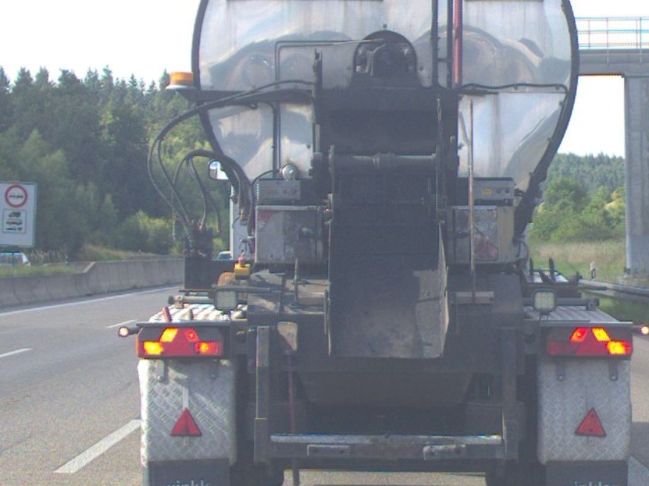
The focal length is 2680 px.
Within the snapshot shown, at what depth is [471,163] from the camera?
528 inches

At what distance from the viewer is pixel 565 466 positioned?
12968 mm

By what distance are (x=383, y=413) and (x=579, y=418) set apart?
0.95m

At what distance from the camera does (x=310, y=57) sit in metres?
13.7

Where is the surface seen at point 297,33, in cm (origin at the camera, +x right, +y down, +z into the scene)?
(-14, -106, 1364)

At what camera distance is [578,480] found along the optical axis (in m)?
12.9

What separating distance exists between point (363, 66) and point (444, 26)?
0.48 metres

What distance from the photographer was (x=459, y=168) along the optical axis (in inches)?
526

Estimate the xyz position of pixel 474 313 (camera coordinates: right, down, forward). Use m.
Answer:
(0.72, 0.34, 12.89)

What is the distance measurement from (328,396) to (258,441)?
1.41ft

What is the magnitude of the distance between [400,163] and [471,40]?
768 mm

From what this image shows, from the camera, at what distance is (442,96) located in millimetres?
13402

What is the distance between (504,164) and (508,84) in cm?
46

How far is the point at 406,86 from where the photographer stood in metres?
13.5

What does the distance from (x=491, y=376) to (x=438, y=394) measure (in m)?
0.33

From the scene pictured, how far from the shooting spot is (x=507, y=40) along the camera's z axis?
13.7 metres

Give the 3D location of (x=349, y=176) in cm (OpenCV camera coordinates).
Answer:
(12, -33, 1347)

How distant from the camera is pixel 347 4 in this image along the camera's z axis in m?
13.7
